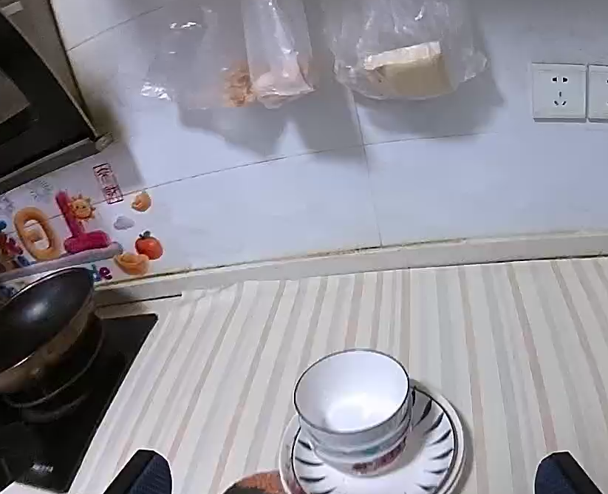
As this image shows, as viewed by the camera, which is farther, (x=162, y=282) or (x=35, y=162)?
(x=162, y=282)

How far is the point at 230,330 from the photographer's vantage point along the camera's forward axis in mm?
758

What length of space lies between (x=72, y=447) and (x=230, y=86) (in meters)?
0.583

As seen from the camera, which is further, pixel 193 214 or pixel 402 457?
pixel 193 214

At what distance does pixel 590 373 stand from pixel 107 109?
84.8cm

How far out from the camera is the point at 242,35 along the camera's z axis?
0.563m

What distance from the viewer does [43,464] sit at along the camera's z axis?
0.583 m

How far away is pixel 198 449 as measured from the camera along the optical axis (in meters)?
0.557

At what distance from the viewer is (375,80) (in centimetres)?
55.8

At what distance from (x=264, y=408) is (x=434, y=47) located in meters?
0.517

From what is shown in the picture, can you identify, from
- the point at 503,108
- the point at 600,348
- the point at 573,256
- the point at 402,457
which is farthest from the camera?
the point at 573,256

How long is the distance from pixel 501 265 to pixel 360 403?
405 millimetres

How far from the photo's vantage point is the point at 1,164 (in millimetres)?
711

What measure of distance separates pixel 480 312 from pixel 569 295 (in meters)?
0.151

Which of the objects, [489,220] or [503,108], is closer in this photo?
[503,108]

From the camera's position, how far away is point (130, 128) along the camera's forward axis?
73.7cm

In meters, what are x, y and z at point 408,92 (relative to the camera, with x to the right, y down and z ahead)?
(0.128, -0.202, 0.555)

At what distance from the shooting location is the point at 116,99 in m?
0.710

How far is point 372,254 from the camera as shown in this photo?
0.785m

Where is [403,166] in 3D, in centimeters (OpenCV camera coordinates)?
(15.3, -12.8, 70.2)

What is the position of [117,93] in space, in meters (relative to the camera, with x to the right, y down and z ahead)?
(-0.316, -0.268, 0.704)

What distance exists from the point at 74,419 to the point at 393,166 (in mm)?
664

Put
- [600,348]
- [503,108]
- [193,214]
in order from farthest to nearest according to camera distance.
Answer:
1. [193,214]
2. [503,108]
3. [600,348]
